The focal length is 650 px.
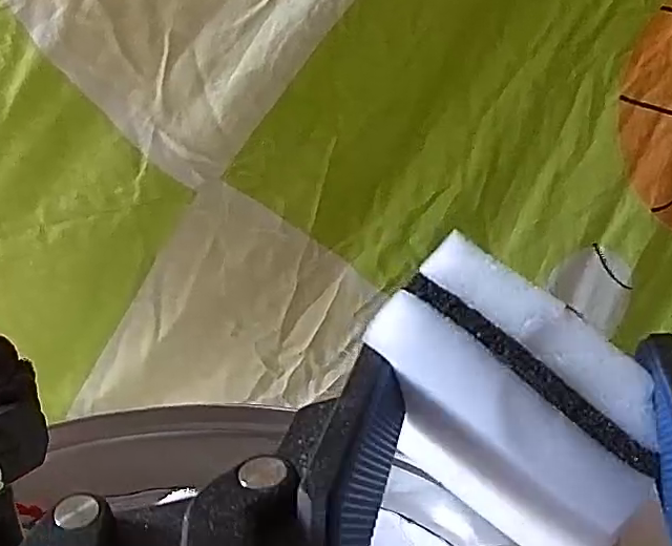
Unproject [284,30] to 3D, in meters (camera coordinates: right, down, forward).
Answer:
(-0.031, -0.123, 0.320)

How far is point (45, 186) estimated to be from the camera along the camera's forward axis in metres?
0.355

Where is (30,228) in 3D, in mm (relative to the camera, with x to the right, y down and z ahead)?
(-190, -20, 365)

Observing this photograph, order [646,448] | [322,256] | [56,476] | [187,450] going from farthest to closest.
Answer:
1. [322,256]
2. [187,450]
3. [56,476]
4. [646,448]

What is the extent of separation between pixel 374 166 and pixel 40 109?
200mm

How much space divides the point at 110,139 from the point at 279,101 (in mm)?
101

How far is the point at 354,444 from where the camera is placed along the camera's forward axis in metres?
0.092

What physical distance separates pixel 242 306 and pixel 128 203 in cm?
9.0

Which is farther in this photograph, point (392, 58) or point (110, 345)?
point (110, 345)

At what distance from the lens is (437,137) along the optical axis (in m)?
0.349

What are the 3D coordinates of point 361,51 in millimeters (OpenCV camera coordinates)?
(11, -115, 326)

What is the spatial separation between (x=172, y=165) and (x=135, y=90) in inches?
1.80

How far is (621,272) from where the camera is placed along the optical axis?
1.145 feet

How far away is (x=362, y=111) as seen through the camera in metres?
0.342

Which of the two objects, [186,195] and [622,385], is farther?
[186,195]

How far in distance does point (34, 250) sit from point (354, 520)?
34.6cm

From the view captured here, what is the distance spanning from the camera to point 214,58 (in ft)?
1.076

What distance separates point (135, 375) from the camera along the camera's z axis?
410mm

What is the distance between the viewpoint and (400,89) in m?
0.338

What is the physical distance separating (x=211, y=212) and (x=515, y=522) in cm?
28.0

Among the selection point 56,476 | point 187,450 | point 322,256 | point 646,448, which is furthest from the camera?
point 322,256

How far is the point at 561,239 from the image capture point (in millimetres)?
352

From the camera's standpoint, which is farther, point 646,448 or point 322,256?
point 322,256
